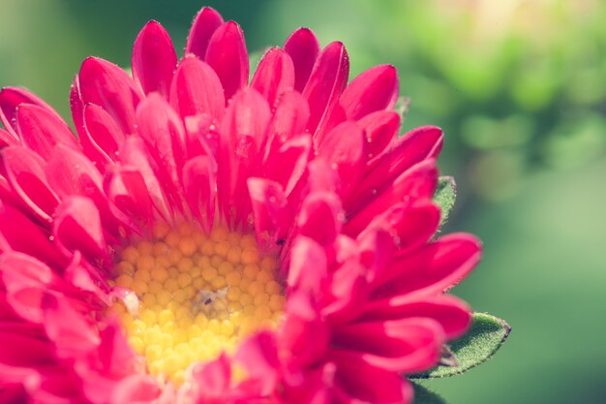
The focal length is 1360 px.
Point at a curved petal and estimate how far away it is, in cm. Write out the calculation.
Location: (391, 343)
Opposite edges: (332, 341), (441, 344)
Size in pixels = √((441 - 332)² + (344 - 341)²) = 109 px
Physical size ≈ 1.1 cm
Depth = focal length · physical size / size in pixels = 1360 · 1.1 / 109 = 13.7 cm
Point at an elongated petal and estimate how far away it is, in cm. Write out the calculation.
Location: (423, 308)
Opposite edges: (366, 306), (470, 317)
Size in pixels = √((470 - 366)² + (317 - 306)²) = 105 px
Physical size ≈ 1.0 cm
Depth = focal length · physical size / size in pixels = 1360 · 1.0 / 105 = 13.0 cm
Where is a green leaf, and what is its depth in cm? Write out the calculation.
Location: (472, 346)
Opposite edges: (410, 378), (505, 322)
Size in pixels = √((505 - 410)² + (378 - 322)²) = 110 px
Physical size ≈ 1.2 cm
Depth = focal length · physical size / size in pixels = 1360 · 1.2 / 110 = 14.8 cm
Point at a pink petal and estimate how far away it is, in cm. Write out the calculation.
Location: (240, 149)
Opposite edges: (227, 216), (251, 88)
Size in pixels = √((251 - 227)² + (216 - 88)²) = 130 px
Physical size ≈ 1.4 cm
Depth = focal length · physical size / size in pixels = 1360 · 1.4 / 130 = 14.6 cm
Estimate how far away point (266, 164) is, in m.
0.148
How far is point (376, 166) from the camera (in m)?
0.147
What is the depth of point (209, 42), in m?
0.151
